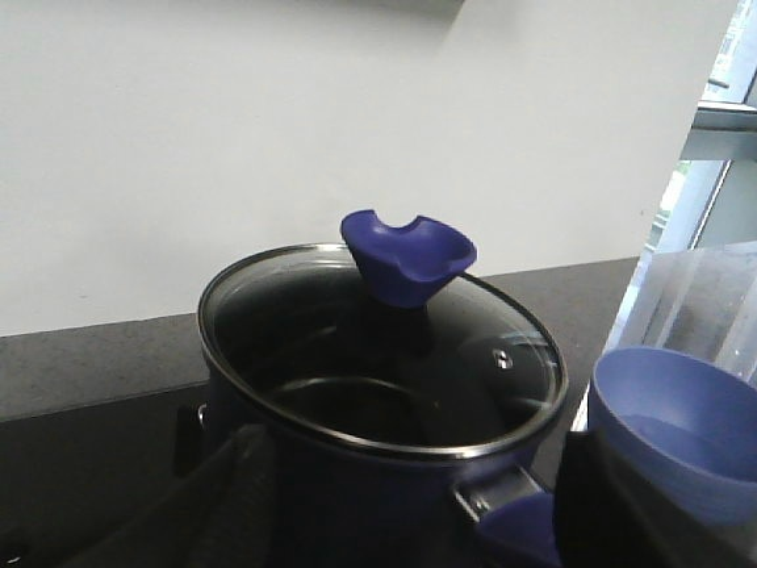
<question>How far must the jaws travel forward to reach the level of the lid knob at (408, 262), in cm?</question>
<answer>approximately 15.9 centimeters</answer>
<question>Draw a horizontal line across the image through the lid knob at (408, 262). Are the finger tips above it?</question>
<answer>no</answer>
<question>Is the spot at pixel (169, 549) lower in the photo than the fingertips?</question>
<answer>yes</answer>
